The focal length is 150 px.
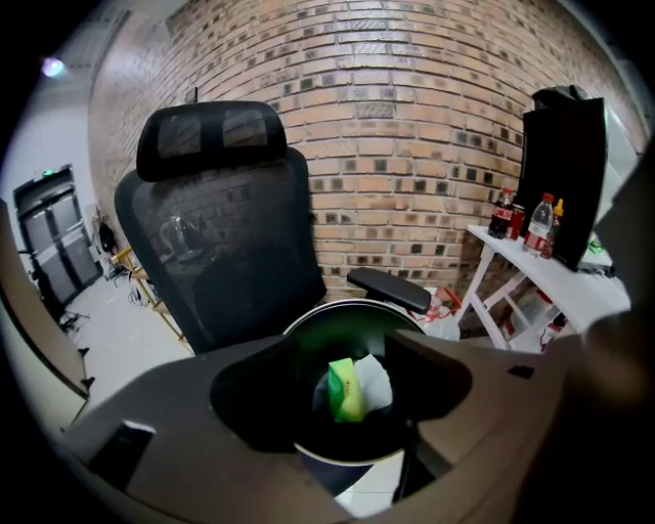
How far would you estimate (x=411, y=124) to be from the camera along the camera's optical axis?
36.8cm

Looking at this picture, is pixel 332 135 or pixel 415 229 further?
pixel 415 229

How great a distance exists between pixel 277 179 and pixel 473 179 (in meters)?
0.646

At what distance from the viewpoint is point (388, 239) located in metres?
0.572

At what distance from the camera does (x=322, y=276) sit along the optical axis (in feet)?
2.311

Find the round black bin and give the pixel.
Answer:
(404, 317)

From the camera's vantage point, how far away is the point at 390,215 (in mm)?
527

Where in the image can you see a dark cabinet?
[564,173]

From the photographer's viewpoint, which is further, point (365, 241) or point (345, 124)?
point (365, 241)

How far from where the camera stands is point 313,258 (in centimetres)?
49.6

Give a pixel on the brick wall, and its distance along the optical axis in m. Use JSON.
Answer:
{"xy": [409, 123], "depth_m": 0.368}

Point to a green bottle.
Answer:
(346, 389)

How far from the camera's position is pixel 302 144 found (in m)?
0.451

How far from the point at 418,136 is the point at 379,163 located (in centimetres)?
15.7

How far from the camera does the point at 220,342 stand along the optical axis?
0.303 m

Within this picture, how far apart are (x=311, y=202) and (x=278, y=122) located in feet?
0.939

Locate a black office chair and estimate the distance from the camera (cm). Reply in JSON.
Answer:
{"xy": [221, 225], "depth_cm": 32.0}

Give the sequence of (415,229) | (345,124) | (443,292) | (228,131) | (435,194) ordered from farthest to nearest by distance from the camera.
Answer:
1. (443,292)
2. (415,229)
3. (435,194)
4. (345,124)
5. (228,131)

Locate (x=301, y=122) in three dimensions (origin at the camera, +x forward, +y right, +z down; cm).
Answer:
(41.2, -12.4, -44.8)

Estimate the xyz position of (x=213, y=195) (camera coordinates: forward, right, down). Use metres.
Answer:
(0.299, -0.301, -0.146)

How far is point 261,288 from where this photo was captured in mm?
390

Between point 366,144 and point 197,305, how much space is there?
0.651 m
